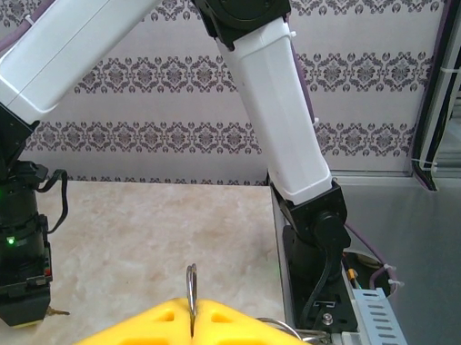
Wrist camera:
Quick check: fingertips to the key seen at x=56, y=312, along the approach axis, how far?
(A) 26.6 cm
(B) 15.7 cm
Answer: (A) 26.6 cm
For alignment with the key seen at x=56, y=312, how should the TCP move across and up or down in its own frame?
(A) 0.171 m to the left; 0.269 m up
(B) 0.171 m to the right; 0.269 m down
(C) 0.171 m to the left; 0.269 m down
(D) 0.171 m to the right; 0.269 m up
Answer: (C) 0.171 m to the left; 0.269 m down
